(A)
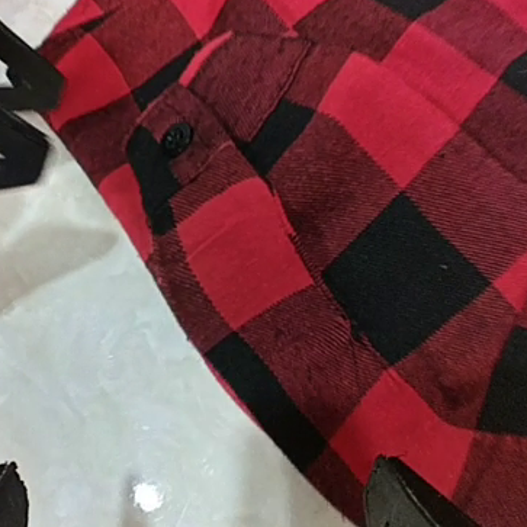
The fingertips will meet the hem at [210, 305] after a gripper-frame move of 0.5cm right, 1.0cm up and 5.7cm forward.
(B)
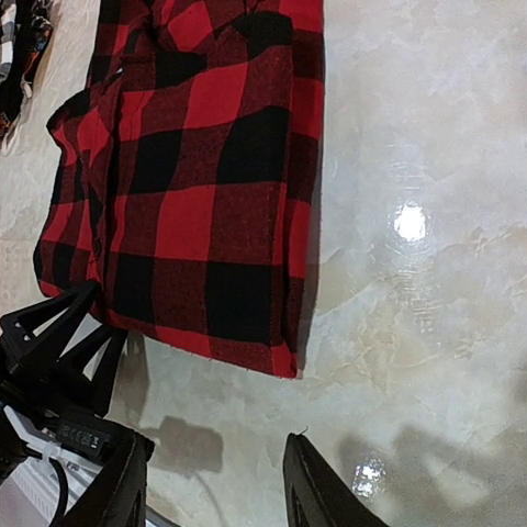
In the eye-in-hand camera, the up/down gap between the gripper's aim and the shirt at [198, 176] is 4.4cm up.
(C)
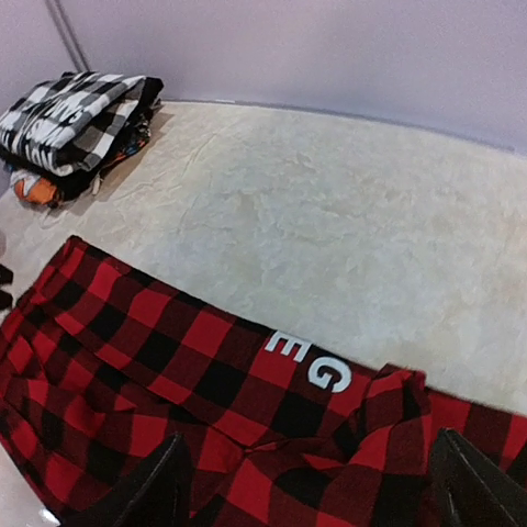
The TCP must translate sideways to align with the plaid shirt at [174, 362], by 12.5cm left.
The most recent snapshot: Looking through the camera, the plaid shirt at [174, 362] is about 32.9cm away.
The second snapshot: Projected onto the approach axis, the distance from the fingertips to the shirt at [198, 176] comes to 14.8cm.
